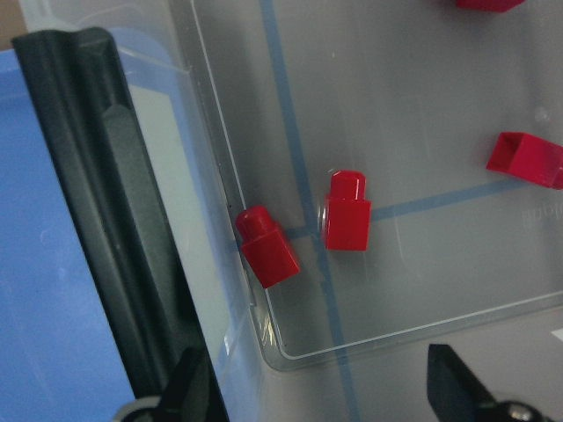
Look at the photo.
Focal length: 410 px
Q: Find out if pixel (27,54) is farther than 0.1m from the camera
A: Yes.
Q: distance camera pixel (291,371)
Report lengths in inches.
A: About 13.9in from the camera.
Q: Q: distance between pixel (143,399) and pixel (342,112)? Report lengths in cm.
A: About 24.0cm, straight-line.
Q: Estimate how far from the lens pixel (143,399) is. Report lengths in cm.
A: It's 16.2cm away.
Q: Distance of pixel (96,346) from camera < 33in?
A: Yes.
